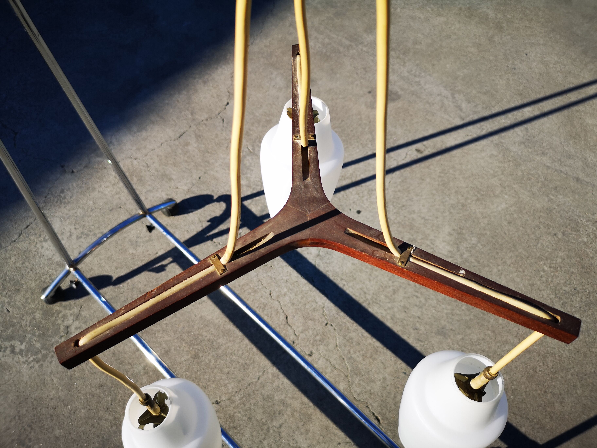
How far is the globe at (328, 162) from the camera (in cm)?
76.4
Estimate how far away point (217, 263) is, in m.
0.43
